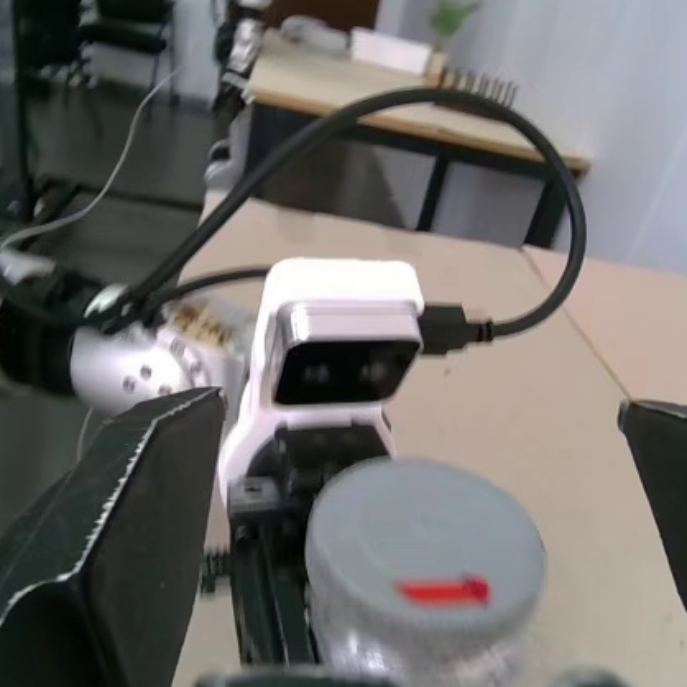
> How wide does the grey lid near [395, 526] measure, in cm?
about 5.2 cm
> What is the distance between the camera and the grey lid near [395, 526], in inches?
about 5.7 in
